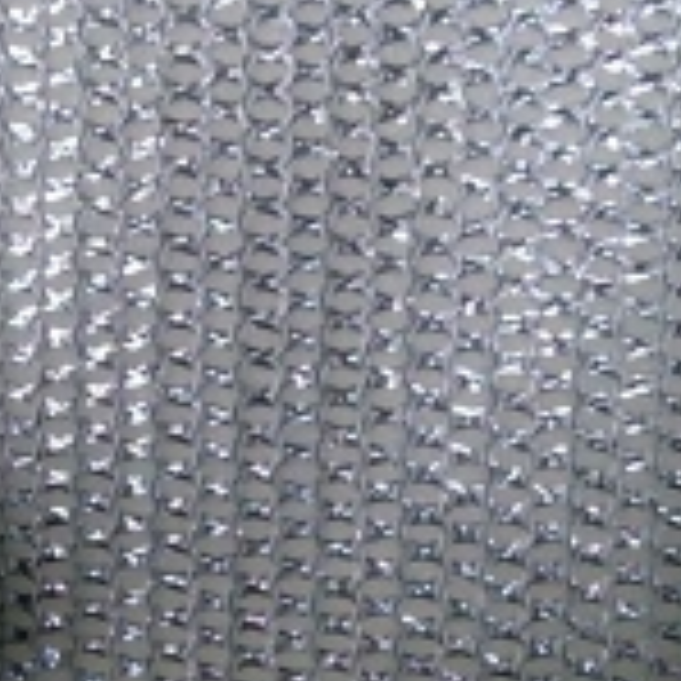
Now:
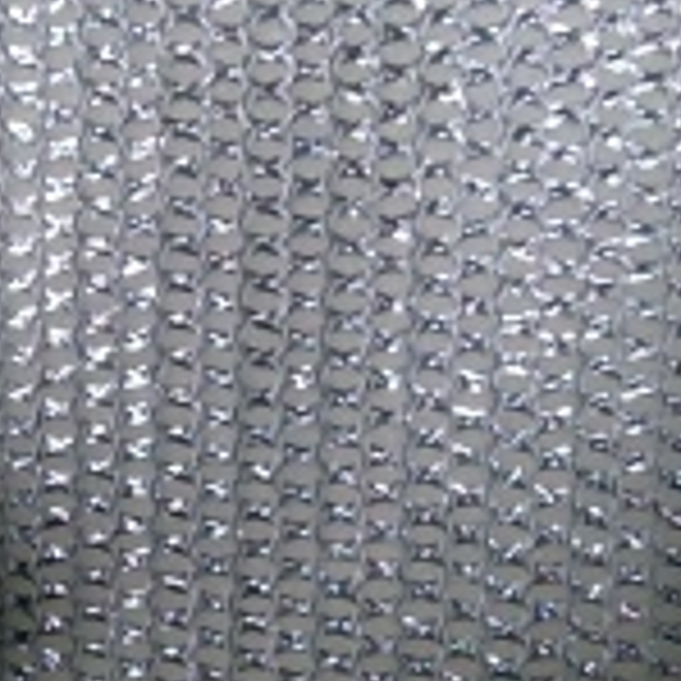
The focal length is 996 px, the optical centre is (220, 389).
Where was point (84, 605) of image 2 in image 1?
moved
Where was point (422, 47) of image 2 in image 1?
moved
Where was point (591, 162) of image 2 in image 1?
moved
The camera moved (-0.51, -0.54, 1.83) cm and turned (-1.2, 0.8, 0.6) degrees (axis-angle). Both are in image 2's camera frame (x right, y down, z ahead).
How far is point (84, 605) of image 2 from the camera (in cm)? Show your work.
Same point in image 1: it moved, so can't triangulate
Depth: about 8.1 cm
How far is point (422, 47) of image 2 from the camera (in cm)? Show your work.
Same point in image 1: it moved, so can't triangulate
Depth: about 7.4 cm
